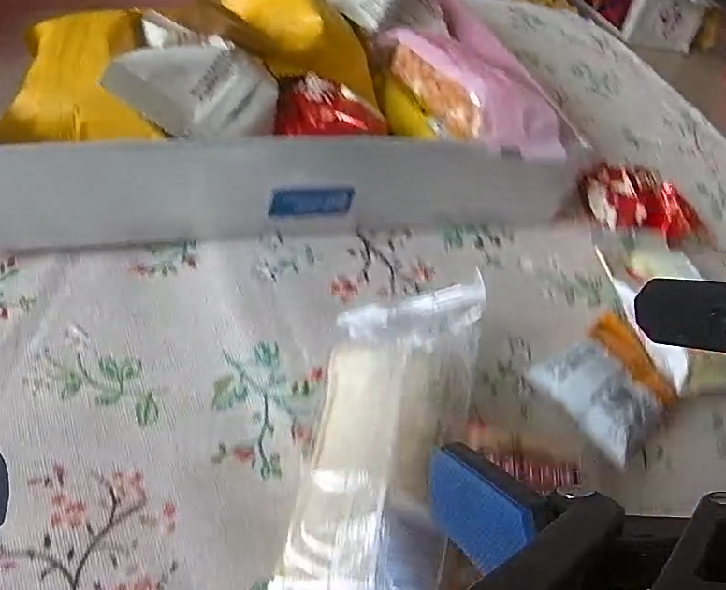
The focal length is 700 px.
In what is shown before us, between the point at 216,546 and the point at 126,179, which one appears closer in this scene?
the point at 216,546

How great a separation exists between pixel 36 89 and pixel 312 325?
0.13 meters

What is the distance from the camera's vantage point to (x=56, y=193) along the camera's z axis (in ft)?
0.69

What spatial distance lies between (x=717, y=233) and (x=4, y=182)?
14.22 inches

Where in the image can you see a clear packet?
(376, 434)

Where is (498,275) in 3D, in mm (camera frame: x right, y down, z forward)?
(56, -8, 285)

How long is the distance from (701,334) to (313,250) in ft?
0.48

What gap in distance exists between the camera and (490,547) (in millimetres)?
111

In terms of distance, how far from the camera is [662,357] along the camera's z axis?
268 millimetres

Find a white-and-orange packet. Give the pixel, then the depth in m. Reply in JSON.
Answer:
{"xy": [605, 387], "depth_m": 0.248}

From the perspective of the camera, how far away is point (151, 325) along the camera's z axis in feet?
0.74

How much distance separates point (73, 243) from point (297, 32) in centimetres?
13.5

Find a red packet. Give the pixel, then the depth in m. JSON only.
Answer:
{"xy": [638, 200], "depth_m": 0.306}

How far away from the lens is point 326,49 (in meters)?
0.28

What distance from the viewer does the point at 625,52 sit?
51.8 centimetres

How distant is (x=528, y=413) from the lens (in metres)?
0.24

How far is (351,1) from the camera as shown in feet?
1.11

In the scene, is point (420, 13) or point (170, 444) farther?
point (420, 13)

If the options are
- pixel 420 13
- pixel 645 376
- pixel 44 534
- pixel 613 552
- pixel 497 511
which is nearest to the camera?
pixel 613 552

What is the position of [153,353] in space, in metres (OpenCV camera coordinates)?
(-0.067, 0.019, 0.219)
